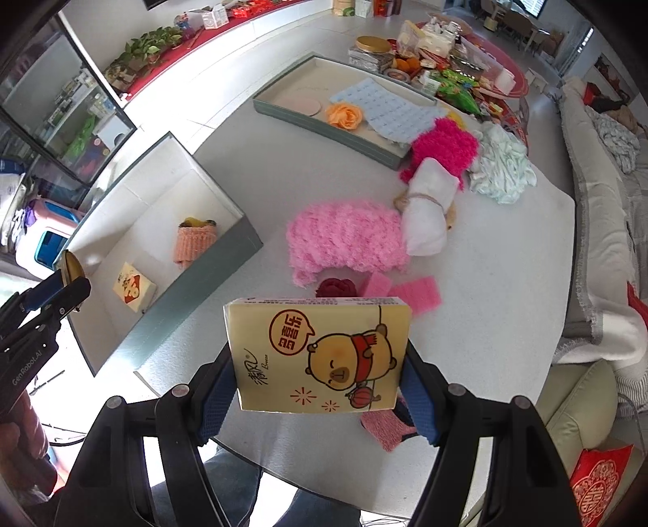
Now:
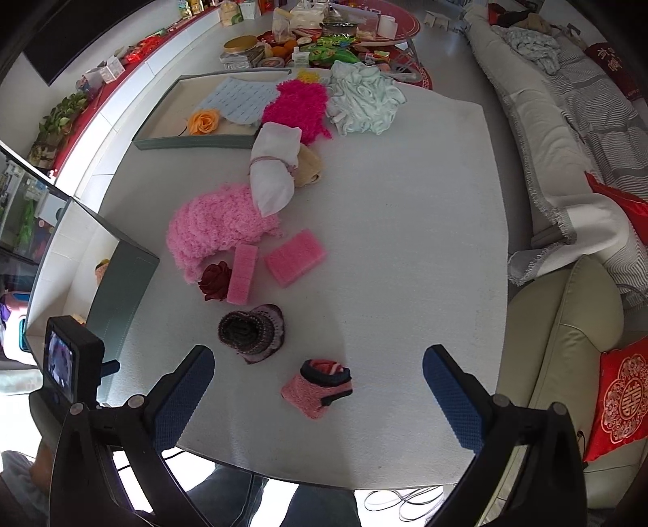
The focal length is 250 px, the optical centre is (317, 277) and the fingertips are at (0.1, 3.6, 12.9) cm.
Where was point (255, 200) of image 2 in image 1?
[408, 236]
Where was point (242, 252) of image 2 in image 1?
[377, 280]
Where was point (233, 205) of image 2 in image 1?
[383, 230]
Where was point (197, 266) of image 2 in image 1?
[314, 272]
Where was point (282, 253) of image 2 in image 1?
[406, 292]
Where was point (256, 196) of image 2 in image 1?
[410, 232]
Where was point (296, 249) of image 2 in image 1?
[419, 292]
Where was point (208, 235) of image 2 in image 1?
[350, 251]
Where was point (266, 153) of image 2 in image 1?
[431, 193]
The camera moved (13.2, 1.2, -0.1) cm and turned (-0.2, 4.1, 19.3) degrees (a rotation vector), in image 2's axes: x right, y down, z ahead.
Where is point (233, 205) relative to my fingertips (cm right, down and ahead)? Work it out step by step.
Same point in image 1: (383, 230)
Lens distortion: too large to triangulate
Depth by eye ≈ 27.4 cm
Right of the camera ≈ -9.9 cm
Down from the camera ≈ -8.5 cm
Offset = (right, down, depth) - fingertips = (-9.9, -8.5, 27.4) - (0.1, 3.6, 12.9) = (-10.0, -12.1, 14.5) cm
Would the fingertips close on that exact spot? no
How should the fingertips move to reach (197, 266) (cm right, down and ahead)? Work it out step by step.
Same point in image 1: (314, 272)
Lens distortion: too large to triangulate
Depth by eye ≈ 30.8 cm
Right of the camera ≈ -16.1 cm
Down from the camera ≈ -1.5 cm
Offset = (right, down, depth) - fingertips = (-16.1, -1.5, 30.8) - (0.1, 3.6, 12.9) = (-16.2, -5.1, 17.9) cm
Would the fingertips close on that exact spot? no
